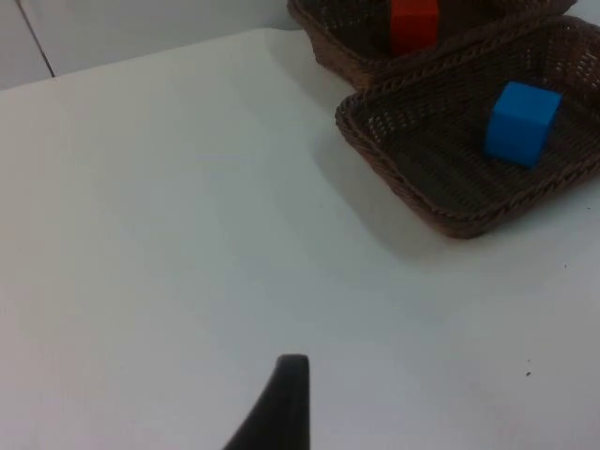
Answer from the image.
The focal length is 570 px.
Compute the depth of the blue cube near (x=521, y=123) in camera coordinates. Answer in inches.

20.1 inches

I'd like the distance from the camera to pixel (x=18, y=159). Answer in inches.

24.5 inches

Range to the red cube near (x=413, y=23)? Answer in inches.

24.5 inches

